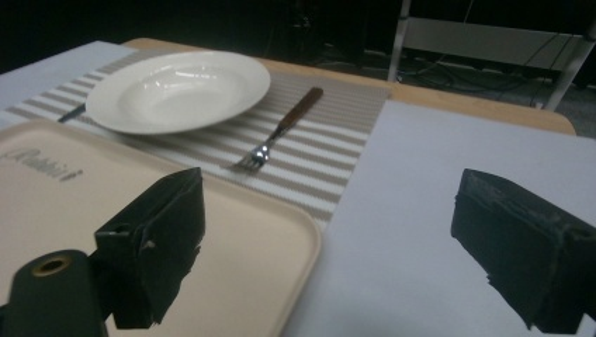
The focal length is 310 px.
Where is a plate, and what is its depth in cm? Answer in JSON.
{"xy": [176, 93], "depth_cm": 41.3}
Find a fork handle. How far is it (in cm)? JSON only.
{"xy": [314, 94], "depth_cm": 40.1}
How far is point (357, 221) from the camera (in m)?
0.252
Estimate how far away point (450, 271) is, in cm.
21.7
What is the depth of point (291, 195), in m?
0.275
